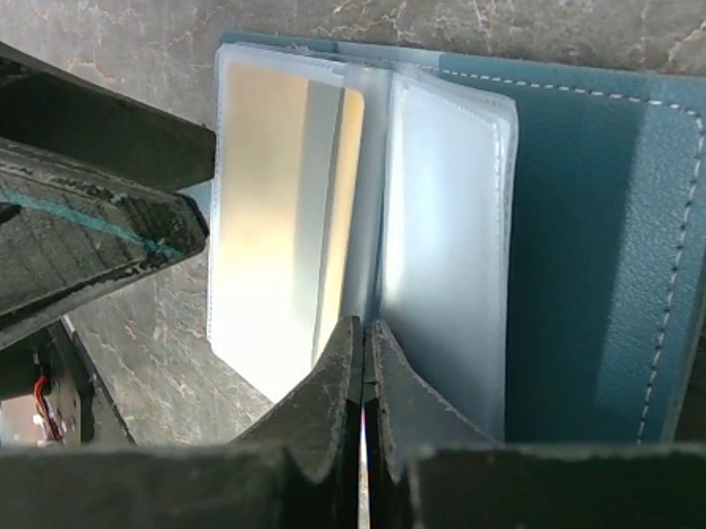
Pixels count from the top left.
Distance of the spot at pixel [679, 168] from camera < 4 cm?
No.
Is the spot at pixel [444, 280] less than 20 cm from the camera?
Yes.
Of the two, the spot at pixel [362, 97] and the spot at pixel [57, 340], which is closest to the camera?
spot at pixel [362, 97]
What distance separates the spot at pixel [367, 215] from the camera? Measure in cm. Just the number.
13.9
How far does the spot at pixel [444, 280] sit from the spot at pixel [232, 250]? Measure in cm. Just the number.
8.2
